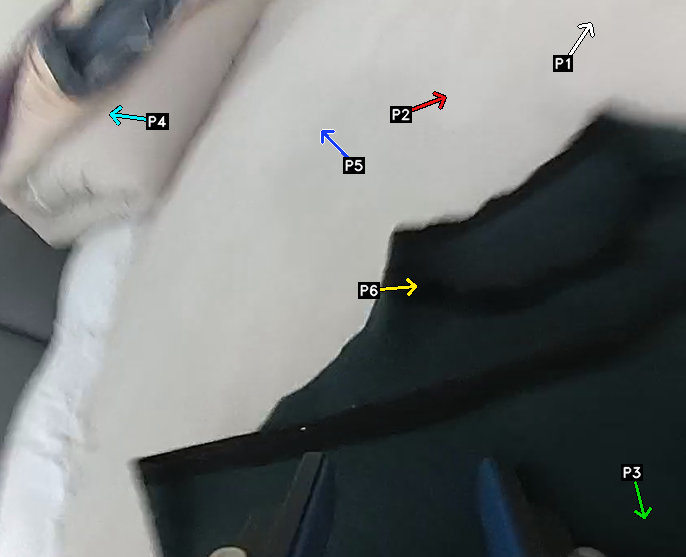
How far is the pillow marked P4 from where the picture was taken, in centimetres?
87.1
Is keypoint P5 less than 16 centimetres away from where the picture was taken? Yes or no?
no
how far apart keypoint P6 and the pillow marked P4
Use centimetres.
90.1
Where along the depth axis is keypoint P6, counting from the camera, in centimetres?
18.3
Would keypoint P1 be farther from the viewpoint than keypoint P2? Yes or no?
no
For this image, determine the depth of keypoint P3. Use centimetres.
8.9
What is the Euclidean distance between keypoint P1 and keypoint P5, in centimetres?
23.5
